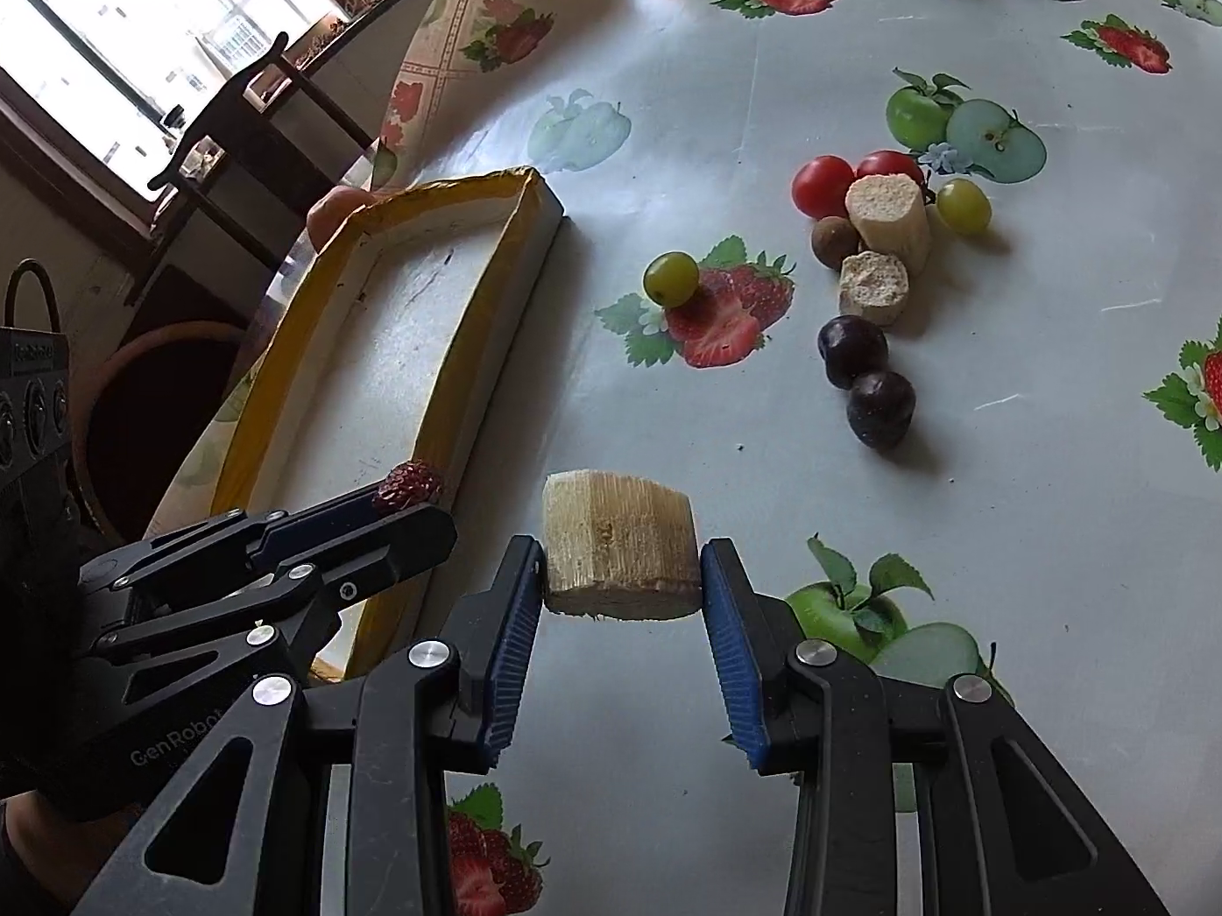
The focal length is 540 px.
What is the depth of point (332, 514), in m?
0.154
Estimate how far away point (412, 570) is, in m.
0.144
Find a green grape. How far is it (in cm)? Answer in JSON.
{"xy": [961, 203], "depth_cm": 18.7}
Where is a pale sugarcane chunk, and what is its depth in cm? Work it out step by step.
Location: (620, 539)
Edge pixels: (546, 545), (695, 545)
Span in the image = 695 − 546 = 149 px
True span ≈ 3.4 cm
Distance from the camera = focal length × true span ÷ span in the image = 540 × 3.4 ÷ 149 = 12.3 cm
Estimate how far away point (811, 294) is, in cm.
22.0
